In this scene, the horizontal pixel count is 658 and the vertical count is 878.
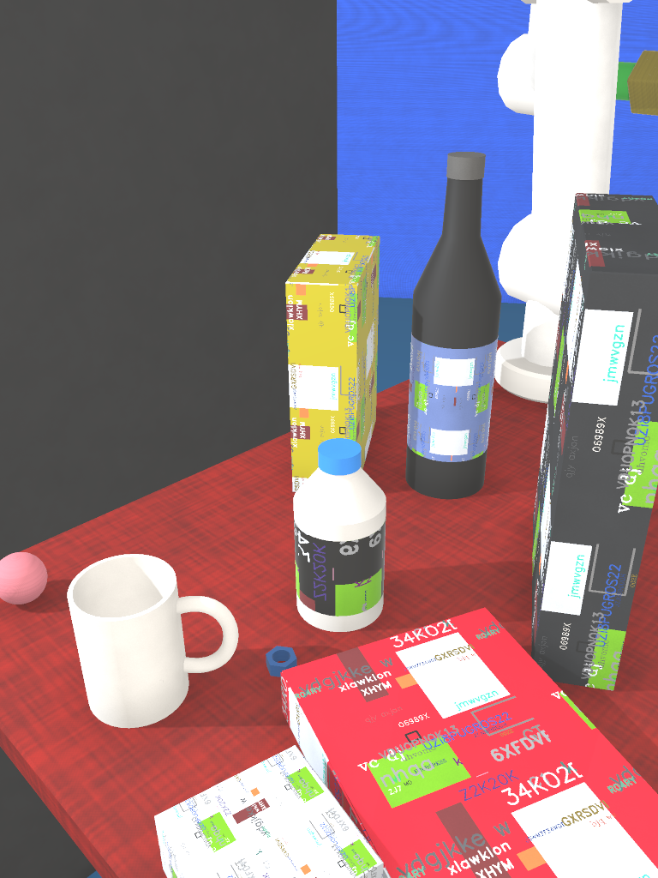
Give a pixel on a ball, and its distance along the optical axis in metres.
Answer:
[21, 578], 0.607 metres

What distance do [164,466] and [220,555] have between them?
535mm

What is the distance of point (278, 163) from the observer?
1.16 meters

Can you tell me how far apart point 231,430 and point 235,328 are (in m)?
0.16

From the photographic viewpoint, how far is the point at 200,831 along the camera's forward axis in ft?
1.33

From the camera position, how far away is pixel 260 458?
828mm

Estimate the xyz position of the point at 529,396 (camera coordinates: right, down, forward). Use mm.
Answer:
(232, -49, 938)

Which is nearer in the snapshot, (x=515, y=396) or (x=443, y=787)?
(x=443, y=787)

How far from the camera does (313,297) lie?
67.6 cm

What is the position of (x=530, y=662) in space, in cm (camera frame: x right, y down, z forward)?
(12.9, 14.3, 52.0)

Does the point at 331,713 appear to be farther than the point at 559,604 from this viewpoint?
No

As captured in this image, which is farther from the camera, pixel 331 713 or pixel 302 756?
pixel 331 713

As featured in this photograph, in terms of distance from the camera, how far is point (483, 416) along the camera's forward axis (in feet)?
2.39

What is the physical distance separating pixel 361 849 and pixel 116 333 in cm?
80.2

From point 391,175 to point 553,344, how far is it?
309.0cm

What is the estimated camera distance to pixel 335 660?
0.52 meters

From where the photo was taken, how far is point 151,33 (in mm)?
957

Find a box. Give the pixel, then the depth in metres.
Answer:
[332,347], 0.694 metres

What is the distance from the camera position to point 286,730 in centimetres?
51.7
